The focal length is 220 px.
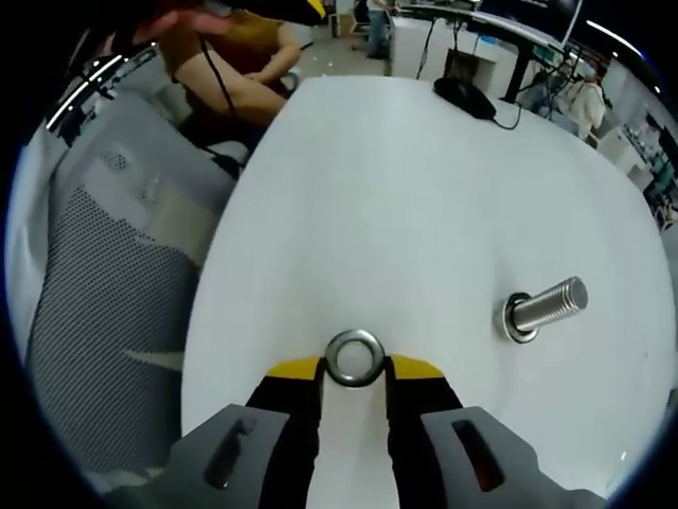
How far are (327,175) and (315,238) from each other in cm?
6.5

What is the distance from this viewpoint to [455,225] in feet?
0.526

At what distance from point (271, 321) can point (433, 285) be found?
110 millimetres

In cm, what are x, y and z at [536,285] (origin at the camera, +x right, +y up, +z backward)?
(15.3, -2.2, -13.3)

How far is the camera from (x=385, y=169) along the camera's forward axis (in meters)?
0.189

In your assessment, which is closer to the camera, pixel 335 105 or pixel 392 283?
pixel 392 283

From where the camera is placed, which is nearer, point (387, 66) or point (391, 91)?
point (391, 91)

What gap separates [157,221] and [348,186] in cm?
18.0

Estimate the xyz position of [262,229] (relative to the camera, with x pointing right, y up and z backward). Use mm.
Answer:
(-68, 23, -170)

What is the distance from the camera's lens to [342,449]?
10.0 cm

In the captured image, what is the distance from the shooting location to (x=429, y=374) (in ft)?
0.269

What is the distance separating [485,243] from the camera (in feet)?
0.498

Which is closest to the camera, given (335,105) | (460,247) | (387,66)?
(460,247)

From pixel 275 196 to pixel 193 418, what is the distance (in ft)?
0.650

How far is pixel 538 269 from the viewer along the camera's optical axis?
13.8 cm

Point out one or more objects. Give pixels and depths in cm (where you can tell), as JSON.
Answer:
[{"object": "upright bolt", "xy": [546, 305]}, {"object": "washer", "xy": [331, 357], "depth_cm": 12.3}]

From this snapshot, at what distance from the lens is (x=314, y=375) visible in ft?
0.272

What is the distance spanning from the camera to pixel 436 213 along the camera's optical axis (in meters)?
0.166
